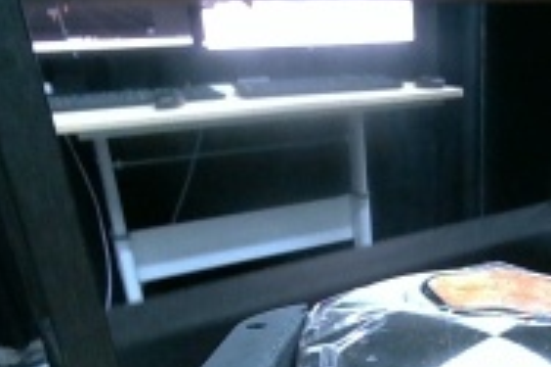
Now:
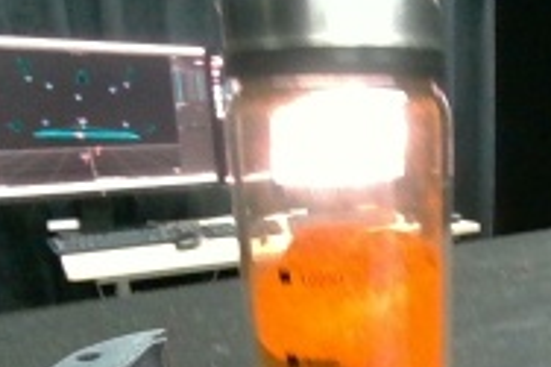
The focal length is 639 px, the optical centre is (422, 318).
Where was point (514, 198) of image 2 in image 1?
[498, 66]
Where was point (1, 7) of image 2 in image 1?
out of view
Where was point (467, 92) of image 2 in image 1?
out of view
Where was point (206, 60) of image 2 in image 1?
out of view
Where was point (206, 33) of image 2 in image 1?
out of view
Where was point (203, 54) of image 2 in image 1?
out of view
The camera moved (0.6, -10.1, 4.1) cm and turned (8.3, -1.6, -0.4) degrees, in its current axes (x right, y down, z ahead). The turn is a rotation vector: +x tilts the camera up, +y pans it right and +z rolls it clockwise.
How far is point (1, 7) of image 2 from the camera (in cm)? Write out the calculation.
In image 1: out of view, so can't triangulate
Depth ~ 151.6 cm
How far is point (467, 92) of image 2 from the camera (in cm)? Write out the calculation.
In image 1: out of view, so can't triangulate
Depth ~ 204.6 cm
